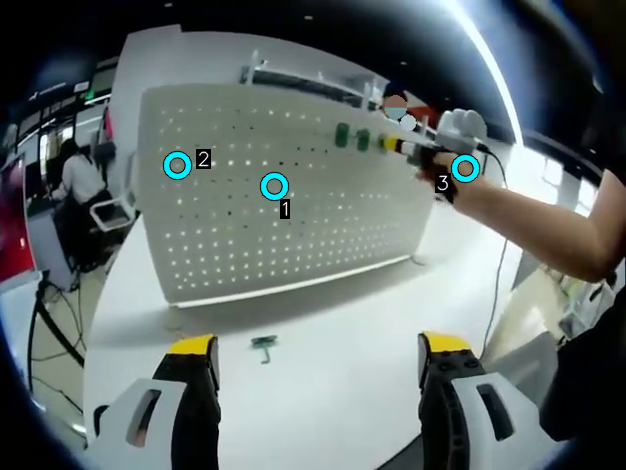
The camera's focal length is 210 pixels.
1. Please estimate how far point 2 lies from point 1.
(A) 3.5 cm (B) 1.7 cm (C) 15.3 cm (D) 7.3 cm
(C) 15.3 cm
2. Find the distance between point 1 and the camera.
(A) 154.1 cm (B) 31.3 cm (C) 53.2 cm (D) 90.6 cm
(B) 31.3 cm
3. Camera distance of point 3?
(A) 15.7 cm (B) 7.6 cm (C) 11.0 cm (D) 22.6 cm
(D) 22.6 cm
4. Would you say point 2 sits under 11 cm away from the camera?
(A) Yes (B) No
(B) No
